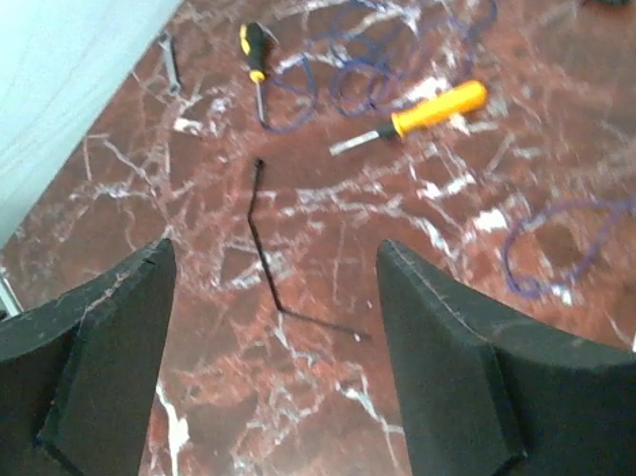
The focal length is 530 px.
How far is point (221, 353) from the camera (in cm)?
43.6
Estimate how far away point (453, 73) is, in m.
0.44
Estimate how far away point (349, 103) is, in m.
0.49
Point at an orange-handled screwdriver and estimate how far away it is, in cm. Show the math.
Pixel: (467, 98)
Opposite edges: (329, 150), (486, 89)
Size in the image = √((486 - 329)² + (150 - 89)²) = 168 px
Actual size ≈ 13.9 cm
Depth = focal length · actual size / size in the image = 530 · 13.9 / 168 = 43.9 cm
